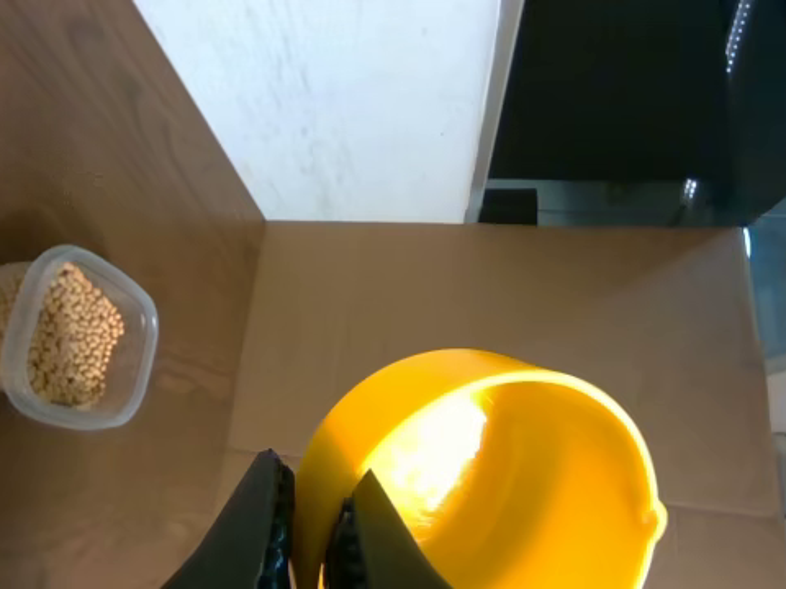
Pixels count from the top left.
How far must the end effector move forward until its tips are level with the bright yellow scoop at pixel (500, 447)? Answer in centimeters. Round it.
Around 3 centimetres

